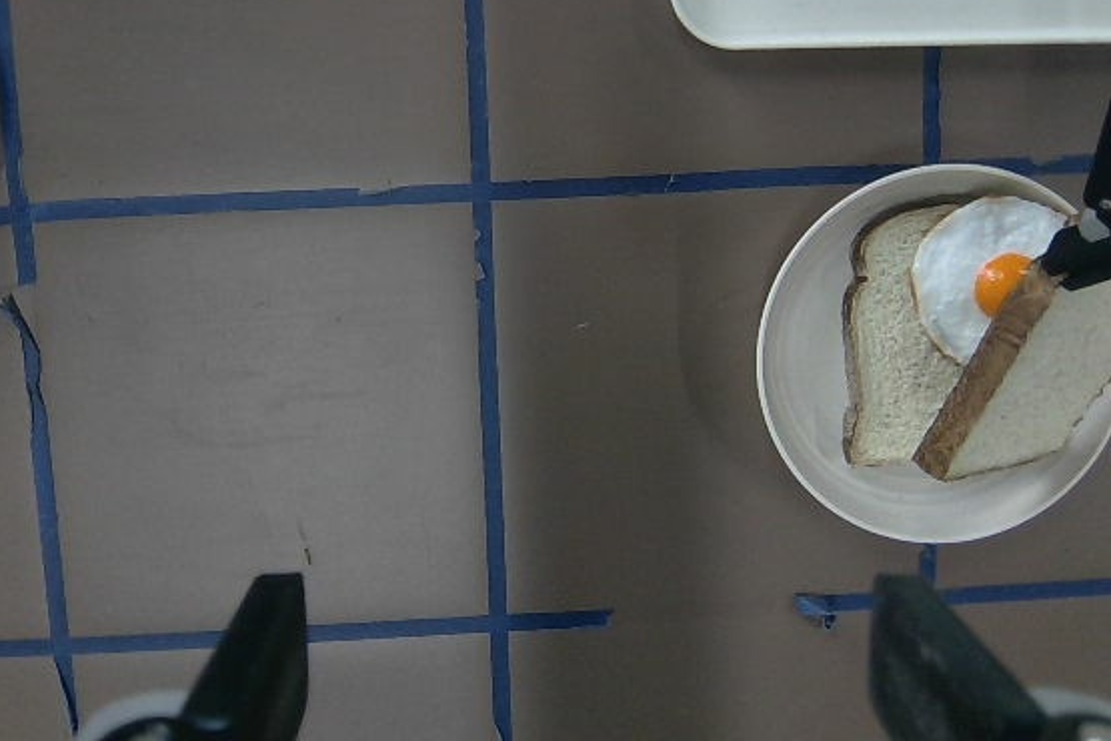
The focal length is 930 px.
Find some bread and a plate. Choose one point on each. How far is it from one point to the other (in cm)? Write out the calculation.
Bread: at (901, 379), depth ~ 48.6 cm
Plate: at (897, 501), depth ~ 50.1 cm
Offset across the image ~ 6.8 cm
Depth offset = 50.1 - 48.6 = 1.5 cm
Total distance = sqrt(offset across the image**2 + depth offset**2) = sqrt(6.8**2 + 1.5**2) = 7.0 cm
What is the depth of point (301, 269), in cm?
49.2
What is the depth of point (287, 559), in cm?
50.8
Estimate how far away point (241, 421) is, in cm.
49.9
